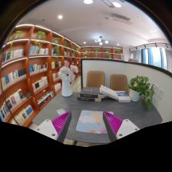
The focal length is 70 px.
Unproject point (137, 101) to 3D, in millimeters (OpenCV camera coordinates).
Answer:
(573, 177, 561)

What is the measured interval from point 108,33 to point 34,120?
3066mm

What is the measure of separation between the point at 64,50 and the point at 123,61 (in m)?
2.49

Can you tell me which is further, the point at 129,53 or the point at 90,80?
the point at 129,53

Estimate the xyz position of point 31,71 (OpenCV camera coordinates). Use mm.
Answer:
(-1260, -325, 1137)

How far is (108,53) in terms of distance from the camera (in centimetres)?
415.9

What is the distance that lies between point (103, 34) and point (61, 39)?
1743 mm

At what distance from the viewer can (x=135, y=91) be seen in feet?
1.74

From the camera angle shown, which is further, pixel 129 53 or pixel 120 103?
pixel 129 53

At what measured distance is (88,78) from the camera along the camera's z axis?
4.985 feet

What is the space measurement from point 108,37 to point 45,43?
102.25 inches

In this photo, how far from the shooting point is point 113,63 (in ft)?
4.81

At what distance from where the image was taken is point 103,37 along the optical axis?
7.996ft

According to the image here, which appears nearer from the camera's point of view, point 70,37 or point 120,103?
point 120,103

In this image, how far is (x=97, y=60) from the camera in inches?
59.56

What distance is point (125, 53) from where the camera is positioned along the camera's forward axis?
3680mm

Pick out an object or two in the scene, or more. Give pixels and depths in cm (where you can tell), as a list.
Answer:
- plant (142, 87): 43.0 cm
- table (146, 115)
- open book (115, 93): 68.1 cm
- flat pale mat (90, 120): 41.1 cm

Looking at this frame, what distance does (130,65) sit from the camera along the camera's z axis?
113.8 cm
